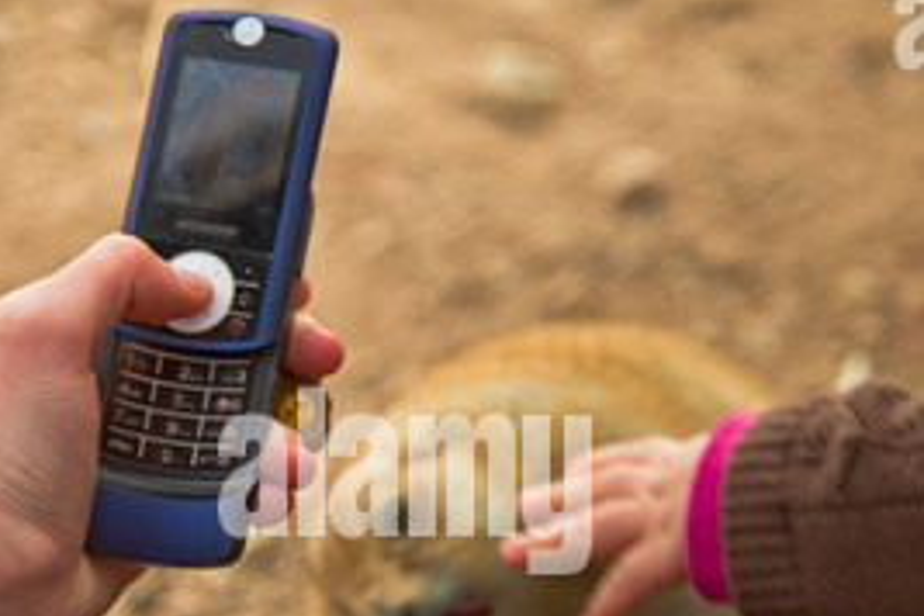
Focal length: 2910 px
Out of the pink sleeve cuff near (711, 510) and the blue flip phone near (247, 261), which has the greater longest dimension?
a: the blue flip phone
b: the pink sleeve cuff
a: the blue flip phone

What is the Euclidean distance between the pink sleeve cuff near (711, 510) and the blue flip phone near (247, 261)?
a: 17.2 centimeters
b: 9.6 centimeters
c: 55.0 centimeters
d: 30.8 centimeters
a: 17.2 centimeters

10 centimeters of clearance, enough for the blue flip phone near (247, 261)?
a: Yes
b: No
a: Yes

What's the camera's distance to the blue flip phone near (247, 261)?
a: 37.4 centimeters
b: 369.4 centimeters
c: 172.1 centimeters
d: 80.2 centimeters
d: 80.2 centimeters

